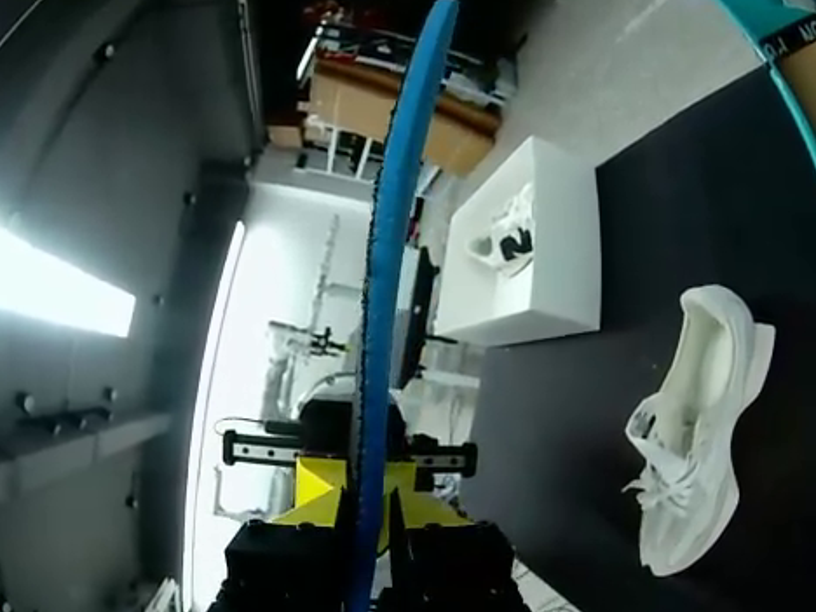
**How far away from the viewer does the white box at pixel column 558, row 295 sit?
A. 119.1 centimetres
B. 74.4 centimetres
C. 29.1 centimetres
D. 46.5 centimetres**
D.

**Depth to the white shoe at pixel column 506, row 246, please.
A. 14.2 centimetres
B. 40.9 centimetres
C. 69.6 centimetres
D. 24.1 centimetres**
C.

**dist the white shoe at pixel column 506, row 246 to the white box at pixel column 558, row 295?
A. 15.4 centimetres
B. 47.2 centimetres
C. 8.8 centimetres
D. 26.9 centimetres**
D.

